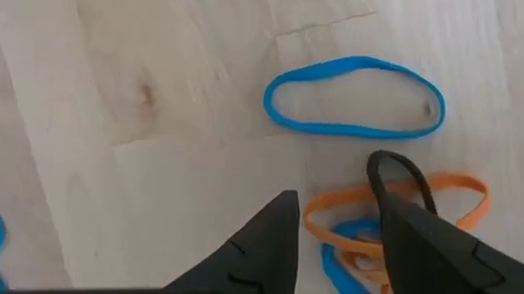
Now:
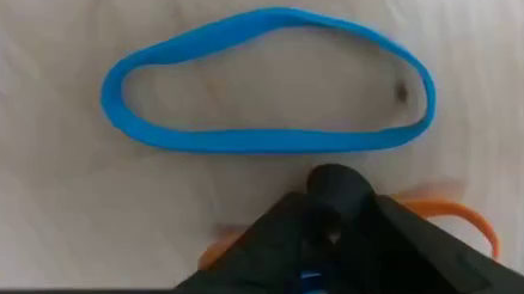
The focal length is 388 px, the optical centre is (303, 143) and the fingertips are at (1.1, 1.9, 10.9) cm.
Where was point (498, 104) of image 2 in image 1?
[482, 118]
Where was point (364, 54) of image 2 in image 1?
[407, 85]
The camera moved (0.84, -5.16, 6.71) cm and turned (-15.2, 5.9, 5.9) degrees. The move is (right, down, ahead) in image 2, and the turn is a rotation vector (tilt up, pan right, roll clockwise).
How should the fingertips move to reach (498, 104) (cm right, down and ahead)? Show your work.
Same point in image 1: (482, 118)
Lens distortion: small
With the camera's turn undone = (482, 118) rotated by (15.2, -5.9, -5.9) degrees = (436, -3)
Parallax in y = -3 − 104 = -107 px
Pixels from centre = -3 − 143 = -146 px
Depth = (focal length × move down − pixels from centre × move ahead) / parallax = (388 × (-5.16) − (-146) × 6.71) / (-107) = (-2002.08 − (-979.66)) / (-107) = -1022.42 / (-107) = 9.6 cm
Right of the camera = (x − centre x) × depth / focal length = (498 − 303) × 9.6 / 388 = 4.8 cm
Down from the camera = (y − centre y) × depth / focal length = (104 − 143) × 9.6 / 388 = -1.0 cm
Offset = (right, down, depth) − fingertips = (4.8, -1.0, 9.6) − (1.1, 1.9, 10.9) = (3.7, -2.9, -1.3) cm
Is that point where the fingertips would close? no
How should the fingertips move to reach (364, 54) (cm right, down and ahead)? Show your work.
Same point in image 1: (407, 85)
Lens distortion: small
With the camera's turn undone = (407, 85) rotated by (15.2, -5.9, -5.9) degrees = (359, -34)
Parallax in y = -34 − 54 = -88 px
Pixels from centre = -34 − 143 = -177 px
Depth = (focal length × move down − pixels from centre × move ahead) / parallax = (388 × (-5.16) − (-177) × 6.71) / (-88) = (-2002.08 − (-1187.67)) / (-88) = -814.41 / (-88) = 9.3 cm
Right of the camera = (x − centre x) × depth / focal length = (364 − 303) × 9.3 / 388 = 1.5 cm
Down from the camera = (y − centre y) × depth / focal length = (54 − 143) × 9.3 / 388 = -2.1 cm
Offset = (right, down, depth) − fingertips = (1.5, -2.1, 9.3) − (1.1, 1.9, 10.9) = (0.4, -4.0, -1.6) cm
Is that point where the fingertips would close? no
